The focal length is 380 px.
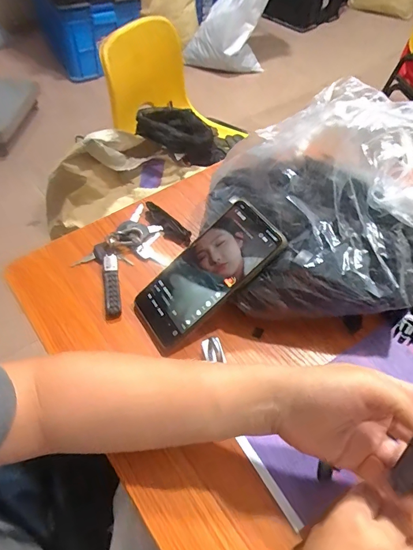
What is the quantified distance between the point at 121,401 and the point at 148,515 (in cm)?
10.2

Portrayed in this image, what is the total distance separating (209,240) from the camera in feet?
1.353

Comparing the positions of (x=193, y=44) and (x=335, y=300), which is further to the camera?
(x=193, y=44)

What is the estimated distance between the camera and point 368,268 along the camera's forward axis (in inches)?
14.60

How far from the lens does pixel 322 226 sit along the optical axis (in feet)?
1.243

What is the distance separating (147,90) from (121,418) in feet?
3.511

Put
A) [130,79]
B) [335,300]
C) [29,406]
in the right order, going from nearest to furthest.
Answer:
[29,406], [335,300], [130,79]

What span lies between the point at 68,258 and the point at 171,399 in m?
0.248

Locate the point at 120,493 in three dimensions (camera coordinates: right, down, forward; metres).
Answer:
(-0.095, 0.243, 0.421)

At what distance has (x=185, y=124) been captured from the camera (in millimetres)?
1026

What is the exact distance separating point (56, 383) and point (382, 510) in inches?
10.09

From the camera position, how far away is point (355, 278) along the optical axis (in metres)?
0.364

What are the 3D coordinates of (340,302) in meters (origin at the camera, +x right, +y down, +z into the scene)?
(0.133, 0.028, 0.378)

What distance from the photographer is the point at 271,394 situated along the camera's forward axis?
27.8cm

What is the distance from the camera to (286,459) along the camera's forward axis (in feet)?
1.109

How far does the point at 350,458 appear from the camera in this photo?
280 millimetres

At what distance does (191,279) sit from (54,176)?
0.582 m

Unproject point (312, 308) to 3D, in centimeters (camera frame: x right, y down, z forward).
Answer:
(10.9, 3.5, 38.9)

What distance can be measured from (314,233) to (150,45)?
2.906 ft

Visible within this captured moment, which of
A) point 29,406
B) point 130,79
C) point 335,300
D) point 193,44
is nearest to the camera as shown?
point 29,406

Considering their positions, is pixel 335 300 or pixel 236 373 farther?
pixel 335 300

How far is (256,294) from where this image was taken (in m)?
0.391

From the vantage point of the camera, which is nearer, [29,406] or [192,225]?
[29,406]
